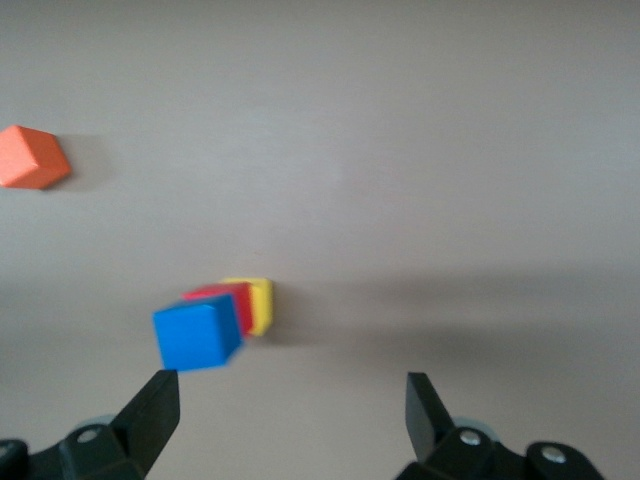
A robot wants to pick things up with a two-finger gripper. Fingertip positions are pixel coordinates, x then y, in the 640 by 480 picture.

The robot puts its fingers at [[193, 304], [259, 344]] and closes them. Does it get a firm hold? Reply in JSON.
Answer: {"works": false, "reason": "finger_hits_object"}

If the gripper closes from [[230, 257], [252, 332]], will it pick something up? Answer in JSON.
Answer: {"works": false, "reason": "slips"}

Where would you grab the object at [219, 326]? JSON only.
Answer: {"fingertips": [[173, 286], [235, 371]]}

